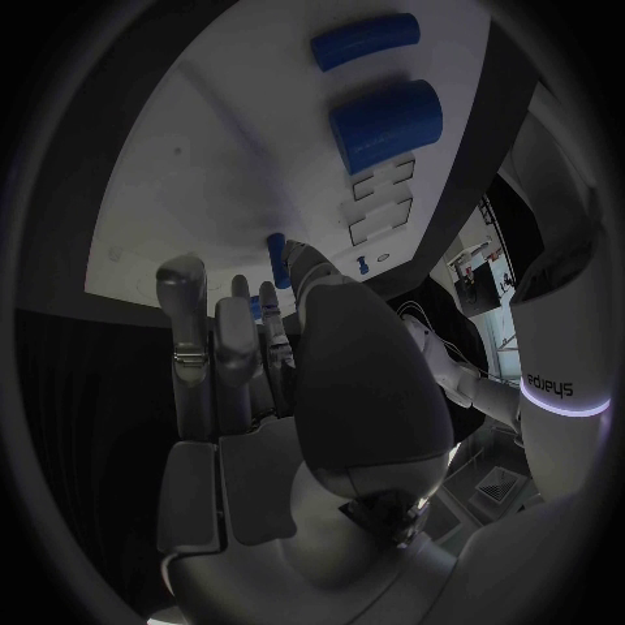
**Question:** Can you tell how far the surface at (425,164) is from the camera in cm? Number only.
**Answer:** 11.6

**Question:** Can you tell how far the surface at (268,271) is from the camera in cm? Number only.
**Answer:** 20.1

**Question:** Can you tell how far the small blue peg at (277,251) is from the camera in cm? Number only.
**Answer:** 14.0

**Question:** Can you tell how far the surface at (426,251) is from the camera in cm? Number only.
**Answer:** 33.0

**Question:** Can you tell how far the surface at (443,149) is from the camera in cm? Number only.
**Answer:** 10.1

**Question:** Can you tell how far the surface at (192,242) is from the camera in cm? Number only.
**Answer:** 11.4

**Question:** Depth to the surface at (425,208), please. Measure in cm. Number only.
**Answer:** 18.1

